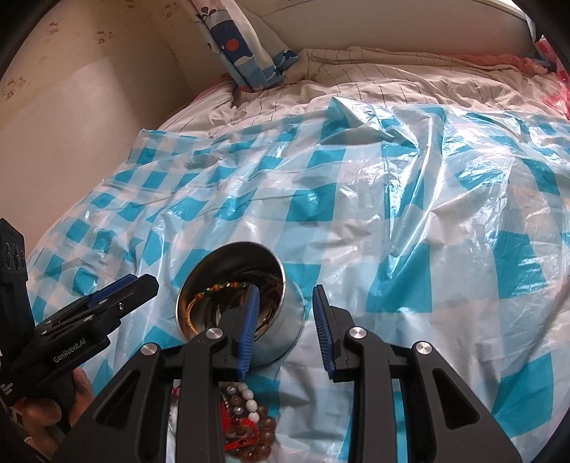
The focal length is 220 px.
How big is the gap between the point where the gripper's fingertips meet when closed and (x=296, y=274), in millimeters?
71

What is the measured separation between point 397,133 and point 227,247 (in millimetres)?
306

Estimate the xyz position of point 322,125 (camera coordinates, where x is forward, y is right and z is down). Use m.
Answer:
(0.388, 0.072, -0.224)

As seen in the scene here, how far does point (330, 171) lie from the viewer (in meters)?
0.278

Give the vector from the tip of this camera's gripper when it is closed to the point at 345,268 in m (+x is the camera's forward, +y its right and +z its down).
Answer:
(0.056, 0.050, -0.011)

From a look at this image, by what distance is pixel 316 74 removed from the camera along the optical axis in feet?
2.283

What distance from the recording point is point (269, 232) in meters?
0.244

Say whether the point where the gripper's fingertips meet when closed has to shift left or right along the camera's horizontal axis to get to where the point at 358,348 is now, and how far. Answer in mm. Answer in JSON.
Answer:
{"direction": "right", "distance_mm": 26}

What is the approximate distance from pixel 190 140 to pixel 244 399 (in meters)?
0.635

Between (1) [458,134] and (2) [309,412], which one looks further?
(1) [458,134]

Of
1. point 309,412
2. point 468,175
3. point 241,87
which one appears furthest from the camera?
point 241,87

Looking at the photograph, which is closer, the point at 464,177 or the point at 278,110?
the point at 464,177

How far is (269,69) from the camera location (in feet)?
2.175

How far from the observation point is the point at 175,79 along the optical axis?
0.837 m

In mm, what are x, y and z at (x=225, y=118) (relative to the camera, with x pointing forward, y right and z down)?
(632, -203, -402)

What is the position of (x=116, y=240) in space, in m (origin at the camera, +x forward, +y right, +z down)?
(0.338, -0.336, 0.003)

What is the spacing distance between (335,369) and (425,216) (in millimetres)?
164

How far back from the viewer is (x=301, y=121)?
434 millimetres

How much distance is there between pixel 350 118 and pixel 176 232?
35.5cm

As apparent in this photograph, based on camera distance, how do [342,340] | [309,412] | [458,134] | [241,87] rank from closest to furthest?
[342,340] < [309,412] < [458,134] < [241,87]

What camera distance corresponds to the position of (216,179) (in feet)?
1.320

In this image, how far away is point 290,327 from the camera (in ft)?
0.470

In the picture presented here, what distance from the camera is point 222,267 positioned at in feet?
0.630

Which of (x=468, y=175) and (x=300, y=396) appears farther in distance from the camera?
(x=468, y=175)

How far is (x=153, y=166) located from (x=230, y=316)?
1.862 ft

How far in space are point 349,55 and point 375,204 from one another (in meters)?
0.794

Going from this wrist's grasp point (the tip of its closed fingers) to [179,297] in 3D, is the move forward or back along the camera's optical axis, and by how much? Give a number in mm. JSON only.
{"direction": "forward", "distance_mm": 36}
